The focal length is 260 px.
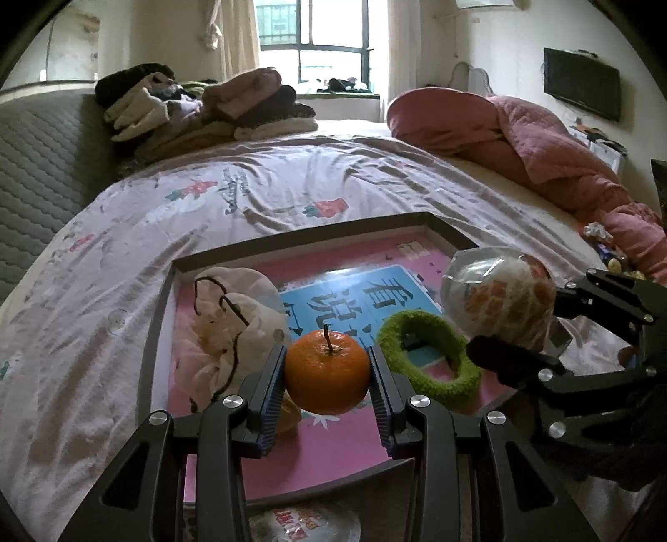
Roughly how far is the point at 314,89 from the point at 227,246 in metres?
3.002

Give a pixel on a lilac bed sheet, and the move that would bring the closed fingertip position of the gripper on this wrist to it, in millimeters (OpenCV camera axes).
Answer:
(249, 196), offset (-133, -185, 270)

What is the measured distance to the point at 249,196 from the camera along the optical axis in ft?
1.314

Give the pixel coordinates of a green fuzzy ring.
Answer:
(428, 358)

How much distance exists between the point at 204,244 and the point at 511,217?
18.81 inches

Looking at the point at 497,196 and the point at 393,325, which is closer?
the point at 393,325

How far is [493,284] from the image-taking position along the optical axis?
102 millimetres

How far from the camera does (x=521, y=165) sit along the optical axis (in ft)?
1.681

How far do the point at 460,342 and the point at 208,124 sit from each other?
1247 millimetres

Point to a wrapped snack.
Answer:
[299, 521]

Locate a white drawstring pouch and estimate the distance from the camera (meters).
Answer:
[225,325], 0.145 meters

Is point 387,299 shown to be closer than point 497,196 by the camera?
Yes

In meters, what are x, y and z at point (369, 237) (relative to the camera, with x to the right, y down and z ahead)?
(0.046, -0.056, 0.287)

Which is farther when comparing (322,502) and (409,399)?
(322,502)

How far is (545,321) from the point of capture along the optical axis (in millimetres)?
91

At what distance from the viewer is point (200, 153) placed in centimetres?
66.5

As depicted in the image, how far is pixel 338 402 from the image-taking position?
0.308 feet

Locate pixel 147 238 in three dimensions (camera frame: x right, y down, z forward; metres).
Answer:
(-0.274, -0.071, 0.313)

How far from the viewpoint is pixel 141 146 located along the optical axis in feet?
2.634

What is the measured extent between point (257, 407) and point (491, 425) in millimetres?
75

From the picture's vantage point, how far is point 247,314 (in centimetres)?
14.0

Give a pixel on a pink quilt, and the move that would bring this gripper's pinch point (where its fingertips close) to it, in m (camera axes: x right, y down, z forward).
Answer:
(521, 141), offset (0.534, -0.435, 0.349)
